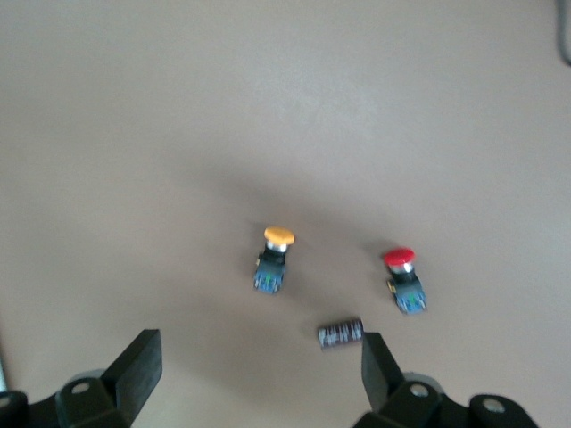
(1) left or right of the jaws: the red-capped button
Solution: Hmm, right.
(2) Need depth of the red-capped button from the camera. Roughly is fine.
Solution: Looks like 0.43 meters.
